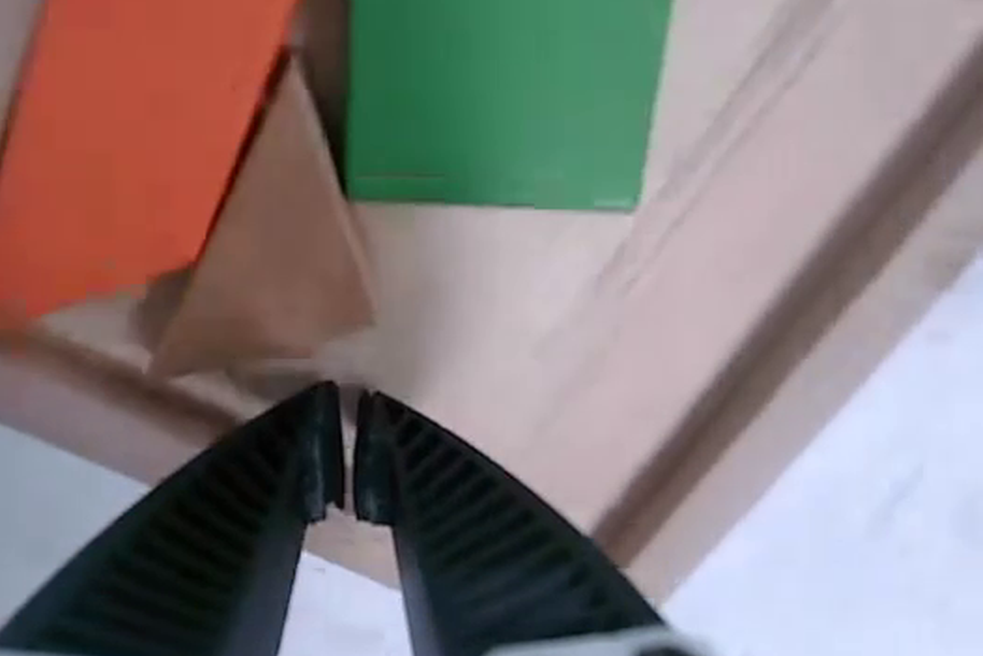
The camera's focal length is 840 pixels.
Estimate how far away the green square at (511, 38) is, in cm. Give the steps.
Real size ≈ 3.7 cm
Opposite edges: (350, 30), (663, 46)
Size in the image = √((663 − 350)² + (46 − 30)²) = 313 px
Depth = focal length × real size ÷ size in the image = 840 × 3.7 ÷ 313 = 9.9 cm
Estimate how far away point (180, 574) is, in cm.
9.1
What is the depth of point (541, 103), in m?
0.10
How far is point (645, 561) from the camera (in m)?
0.14
